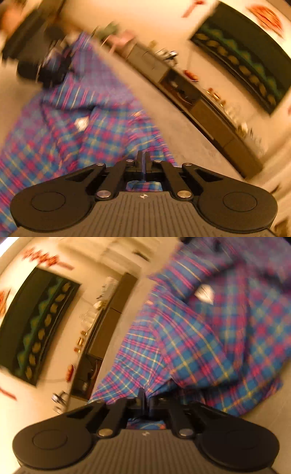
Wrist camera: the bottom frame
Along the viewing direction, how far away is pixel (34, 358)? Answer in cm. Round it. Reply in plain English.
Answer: Pixel (34, 358) lies at roughly 118 cm from the camera.
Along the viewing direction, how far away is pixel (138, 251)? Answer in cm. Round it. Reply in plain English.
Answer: Pixel (138, 251) lies at roughly 151 cm from the camera.
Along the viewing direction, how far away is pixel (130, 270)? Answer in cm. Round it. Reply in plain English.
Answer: Pixel (130, 270) lies at roughly 162 cm from the camera.
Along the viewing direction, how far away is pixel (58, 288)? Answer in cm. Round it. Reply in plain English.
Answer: Pixel (58, 288) lies at roughly 126 cm from the camera.
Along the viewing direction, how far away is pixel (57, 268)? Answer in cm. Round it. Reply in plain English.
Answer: Pixel (57, 268) lies at roughly 126 cm from the camera.
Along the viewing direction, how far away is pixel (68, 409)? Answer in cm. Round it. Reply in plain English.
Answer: Pixel (68, 409) lies at roughly 123 cm from the camera.
